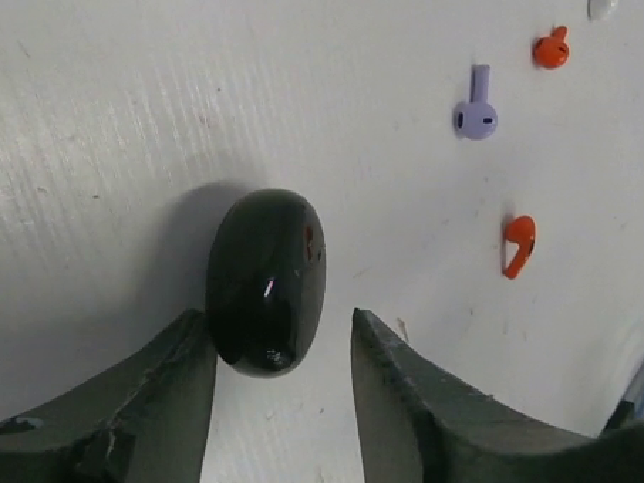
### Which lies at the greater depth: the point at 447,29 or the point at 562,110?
The point at 562,110.

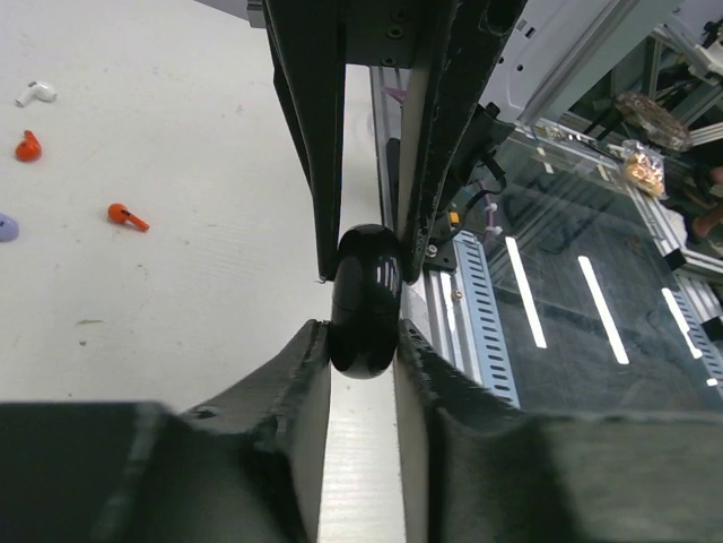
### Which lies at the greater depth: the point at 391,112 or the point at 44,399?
The point at 391,112.

